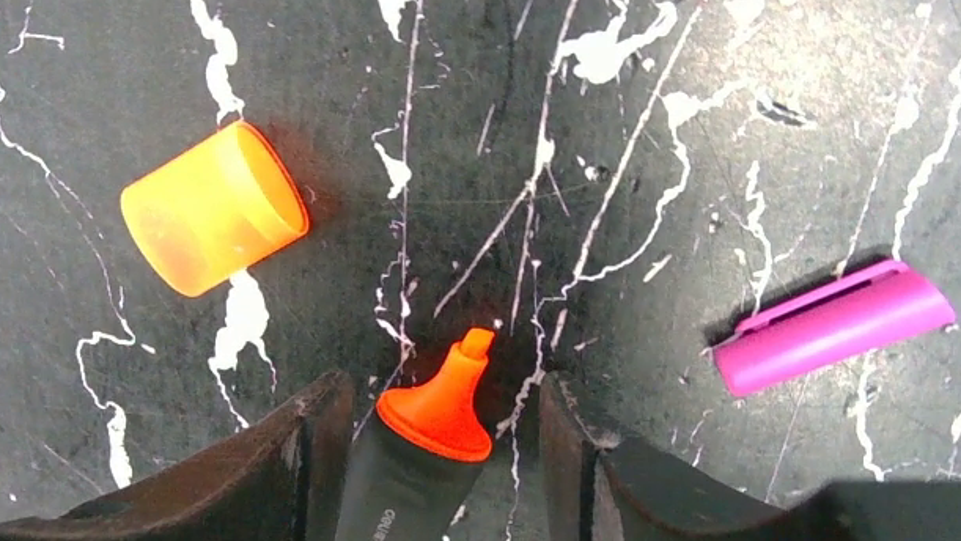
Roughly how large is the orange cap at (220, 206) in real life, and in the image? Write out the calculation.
Actual span ≈ 3.4 cm
Edge pixels: (142, 251), (284, 170)
Span in pixels = √((284 - 142)² + (251 - 170)²) = 163 px
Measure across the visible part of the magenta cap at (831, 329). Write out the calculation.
Actual span ≈ 1.4 cm
Edge pixels: (818, 289), (842, 358)
Span in pixels = √((842 - 818)² + (358 - 289)²) = 73 px
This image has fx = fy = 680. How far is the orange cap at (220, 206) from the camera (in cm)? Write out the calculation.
Depth = focal length · actual span / span in pixels = 680 · 3.4 / 163 = 14.2 cm
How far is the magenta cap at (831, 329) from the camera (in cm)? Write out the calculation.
Depth = focal length · actual span / span in pixels = 680 · 1.4 / 73 = 13.0 cm
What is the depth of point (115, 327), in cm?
16.8
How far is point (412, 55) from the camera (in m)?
0.134
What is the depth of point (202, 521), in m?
0.069
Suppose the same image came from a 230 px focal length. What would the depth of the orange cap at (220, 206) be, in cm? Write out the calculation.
Depth = focal length · actual span / span in pixels = 230 · 3.4 / 163 = 4.8 cm
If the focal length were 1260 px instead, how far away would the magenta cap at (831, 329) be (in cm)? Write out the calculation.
Depth = focal length · actual span / span in pixels = 1260 · 1.4 / 73 = 24.2 cm
